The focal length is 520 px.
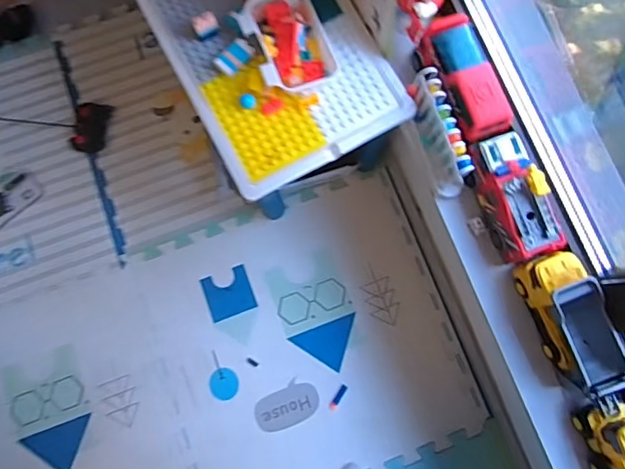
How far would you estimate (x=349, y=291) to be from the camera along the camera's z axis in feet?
3.593

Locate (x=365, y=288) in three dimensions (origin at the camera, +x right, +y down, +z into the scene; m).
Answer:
(0.112, 0.112, 1.096)

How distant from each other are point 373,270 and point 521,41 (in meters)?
0.528

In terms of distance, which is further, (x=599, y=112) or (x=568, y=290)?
(x=599, y=112)

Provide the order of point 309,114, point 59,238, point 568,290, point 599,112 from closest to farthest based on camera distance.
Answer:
point 568,290
point 309,114
point 599,112
point 59,238

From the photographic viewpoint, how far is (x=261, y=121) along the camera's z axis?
2.590 ft

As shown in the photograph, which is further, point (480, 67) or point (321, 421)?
point (321, 421)

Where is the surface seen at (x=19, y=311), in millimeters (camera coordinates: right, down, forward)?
(-608, 158, 1084)

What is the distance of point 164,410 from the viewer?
41.73 inches

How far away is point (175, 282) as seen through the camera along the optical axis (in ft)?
3.588

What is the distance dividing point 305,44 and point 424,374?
0.690 metres

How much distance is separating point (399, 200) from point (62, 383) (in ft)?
2.589

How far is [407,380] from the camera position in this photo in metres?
1.068

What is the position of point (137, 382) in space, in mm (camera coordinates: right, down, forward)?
(-353, 296, 1063)

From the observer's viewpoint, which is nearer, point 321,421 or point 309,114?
point 309,114

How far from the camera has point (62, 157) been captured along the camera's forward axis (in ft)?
3.688

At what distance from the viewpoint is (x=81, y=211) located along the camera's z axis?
1120 millimetres

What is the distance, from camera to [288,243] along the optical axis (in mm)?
1108

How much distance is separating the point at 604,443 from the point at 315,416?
1.729 ft

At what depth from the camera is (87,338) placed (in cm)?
106.7

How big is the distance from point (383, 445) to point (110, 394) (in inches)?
21.86

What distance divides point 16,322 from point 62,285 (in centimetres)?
11.6

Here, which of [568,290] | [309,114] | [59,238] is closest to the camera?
[568,290]
